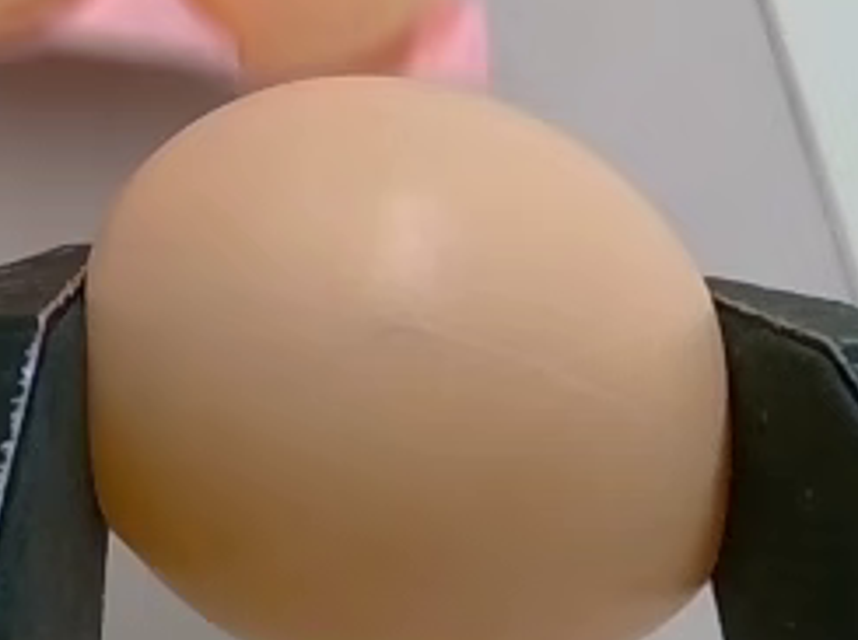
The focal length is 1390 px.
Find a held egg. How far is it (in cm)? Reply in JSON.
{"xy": [407, 382], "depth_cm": 8.0}
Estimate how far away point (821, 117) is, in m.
0.249
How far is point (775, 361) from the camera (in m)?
0.083
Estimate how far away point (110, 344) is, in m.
0.087
